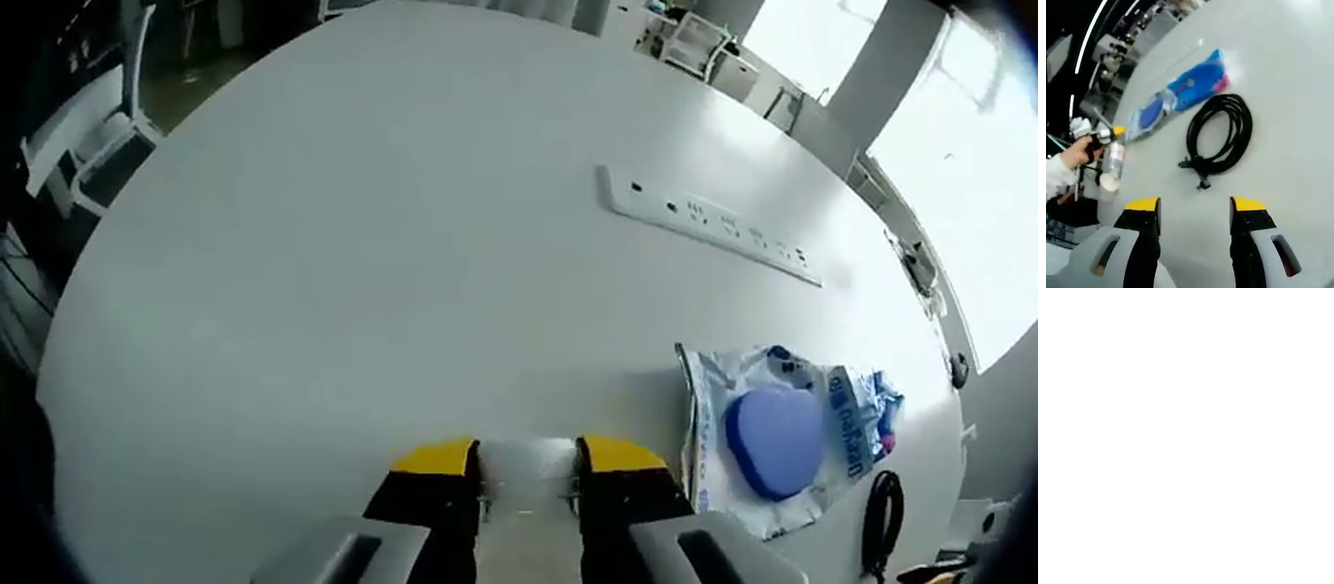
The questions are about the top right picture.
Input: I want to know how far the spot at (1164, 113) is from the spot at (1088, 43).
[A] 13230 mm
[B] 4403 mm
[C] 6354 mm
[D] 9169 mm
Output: B
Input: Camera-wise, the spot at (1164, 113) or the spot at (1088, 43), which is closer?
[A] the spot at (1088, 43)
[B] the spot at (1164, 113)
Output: B
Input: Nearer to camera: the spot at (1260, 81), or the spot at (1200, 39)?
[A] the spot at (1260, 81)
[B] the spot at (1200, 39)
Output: A
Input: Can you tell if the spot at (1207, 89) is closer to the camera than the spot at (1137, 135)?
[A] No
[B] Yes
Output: B
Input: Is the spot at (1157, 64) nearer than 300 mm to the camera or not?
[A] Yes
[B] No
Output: B
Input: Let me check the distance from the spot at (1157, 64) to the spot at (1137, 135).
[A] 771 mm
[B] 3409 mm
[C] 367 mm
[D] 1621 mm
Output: C
